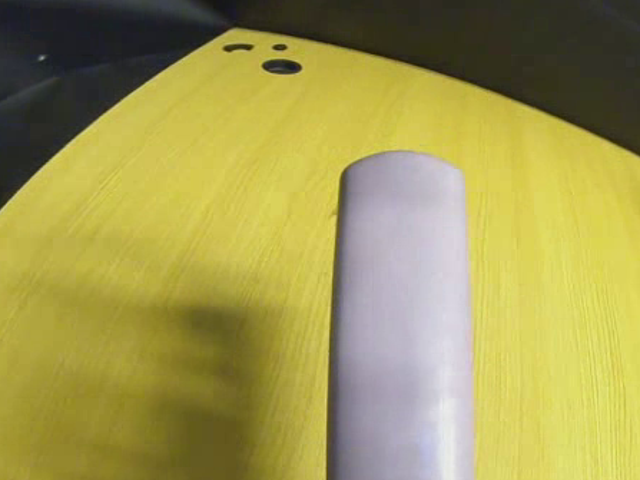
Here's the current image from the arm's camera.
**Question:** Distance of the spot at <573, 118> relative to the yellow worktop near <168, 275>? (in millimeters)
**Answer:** Close to 669 mm.

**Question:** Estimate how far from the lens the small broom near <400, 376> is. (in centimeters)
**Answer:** Depth: 10.4 cm.

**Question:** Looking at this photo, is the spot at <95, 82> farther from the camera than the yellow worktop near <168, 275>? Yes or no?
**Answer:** yes

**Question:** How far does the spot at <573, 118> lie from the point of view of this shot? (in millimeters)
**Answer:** The spot at <573, 118> sits about 656 mm away.

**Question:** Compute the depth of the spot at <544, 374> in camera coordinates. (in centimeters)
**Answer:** It's about 31.4 cm away.

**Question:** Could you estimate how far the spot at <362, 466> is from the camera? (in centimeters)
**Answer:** Somewhere near 9.4 cm.

